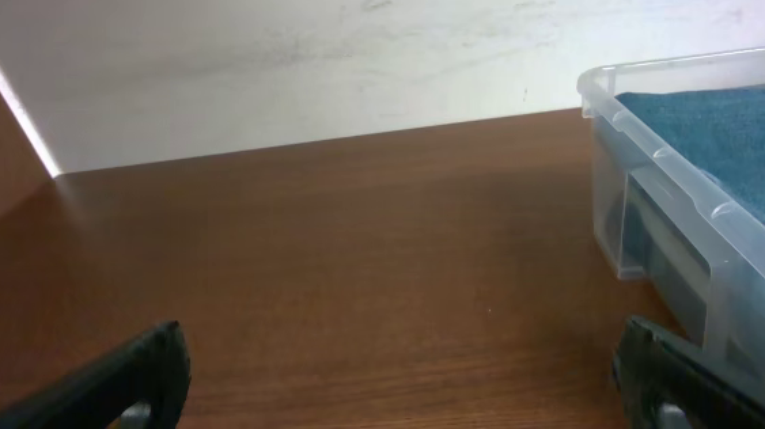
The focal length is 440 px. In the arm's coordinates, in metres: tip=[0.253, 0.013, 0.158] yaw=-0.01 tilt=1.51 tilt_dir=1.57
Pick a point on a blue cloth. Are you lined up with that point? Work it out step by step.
Blue cloth: pixel (754, 136)
Where the gripper would land if lowered straight down: below the image
Gap right in the image ≈ 0.224 m
Gap up in the image ≈ 0.199 m
Image right, in the arm's axes = (cos(yaw), sin(yaw)) = (cos(-0.01), sin(-0.01)) = (1.000, -0.010)
Image up, in the arm's axes = (-sin(yaw), cos(yaw)) = (0.010, 1.000)
Move = gap right · image right + gap up · image up = 0.224 · (1.000, -0.010) + 0.199 · (0.010, 1.000) = (0.226, 0.197) m
Goal = tip + move = (0.253, 0.013) + (0.226, 0.197) = (0.479, 0.210) m
Length of the move = √(0.226² + 0.197²) = 0.300 m
Lined up (within 0.02 m)? 0.300 ≥ 0.02, so no
